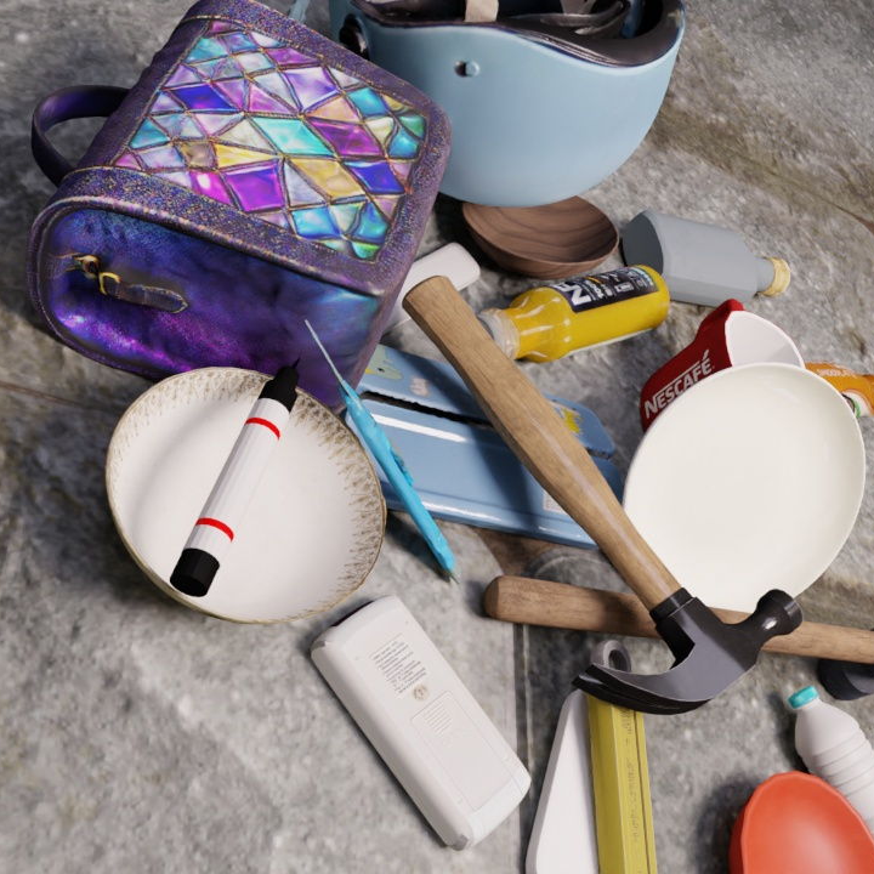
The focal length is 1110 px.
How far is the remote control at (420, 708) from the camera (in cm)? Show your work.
Edges: (346, 615), (498, 826)
Actual span parallel to the image plane ≈ 14.0 cm
Apparent span = √((498 - 346)² + (826 - 615)²) = 260 px
Distance from the camera = focal length × actual span / apparent span = 1110 × 14.0 / 260 = 59.8 cm
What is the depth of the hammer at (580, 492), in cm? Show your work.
Edges: (414, 285), (790, 634)
Actual span parallel to the image plane ≈ 30.8 cm
Apparent span = √((790 - 414)² + (634 - 285)²) = 513 px
Distance from the camera = focal length × actual span / apparent span = 1110 × 30.8 / 513 = 66.6 cm
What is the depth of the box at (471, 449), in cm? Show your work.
Edges: (358, 395), (622, 478)
Actual span parallel to the image plane ≈ 17.8 cm
Apparent span = √((622 - 358)² + (478 - 395)²) = 277 px
Distance from the camera = focal length × actual span / apparent span = 1110 × 17.8 / 277 = 71.3 cm
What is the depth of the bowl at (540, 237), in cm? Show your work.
Edges: (474, 240), (618, 233)
Actual span parallel to the image plane ≈ 10.8 cm
Apparent span = √((618 - 474)² + (240 - 233)²) = 144 px
Distance from the camera = focal length × actual span / apparent span = 1110 × 10.8 / 144 = 83.2 cm
